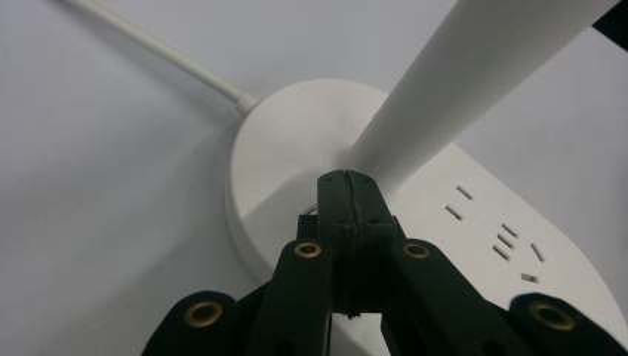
[request] depth of the stem near [474, 67]
Use centimetres.
[reply] 7 centimeters.
[request] From where the camera sits, does pixel [548, 155] lie nearer than pixel [135, 218]? True or false?
[reply] False.
[request] Pixel [95, 258] — depth in centimetres?
[reply] 11 centimeters.
[request] camera to pixel [473, 169] distance pls
Use centimetres.
[reply] 14 centimeters.
[request] Depth-wise, pixel [408, 252] or pixel [190, 189]: which comes first?
[reply] Pixel [408, 252].
[request] Find the depth of pixel [193, 141]. Use centimetres.
[reply] 14 centimeters.
